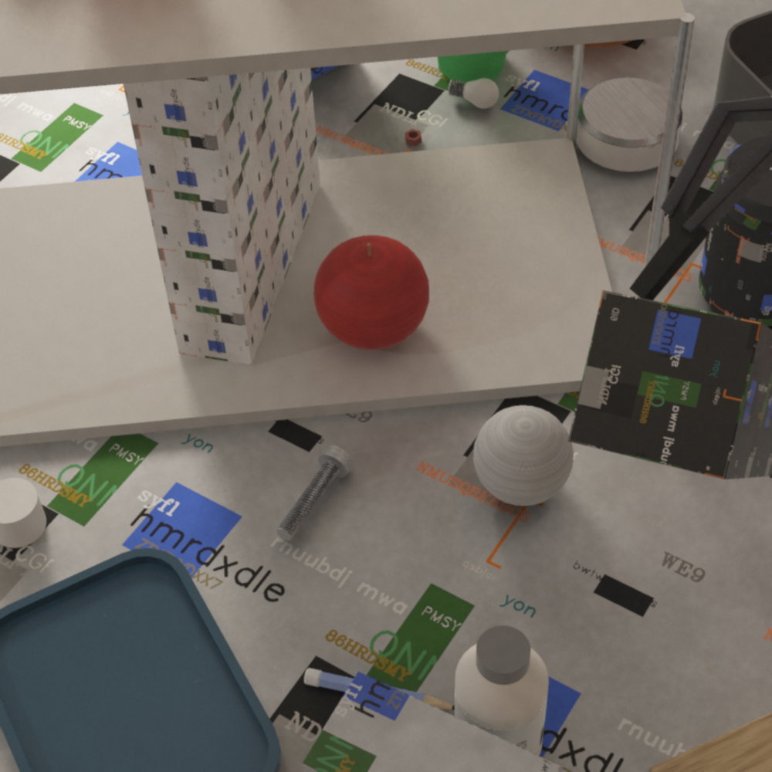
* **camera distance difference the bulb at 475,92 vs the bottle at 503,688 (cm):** 43.6
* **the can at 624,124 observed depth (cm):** 122.1
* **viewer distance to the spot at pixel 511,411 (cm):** 100.3
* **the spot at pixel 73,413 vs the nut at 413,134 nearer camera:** spot at pixel 73,413
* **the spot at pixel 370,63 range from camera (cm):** 133.5
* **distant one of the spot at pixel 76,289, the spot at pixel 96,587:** spot at pixel 76,289
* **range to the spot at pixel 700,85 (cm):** 130.2
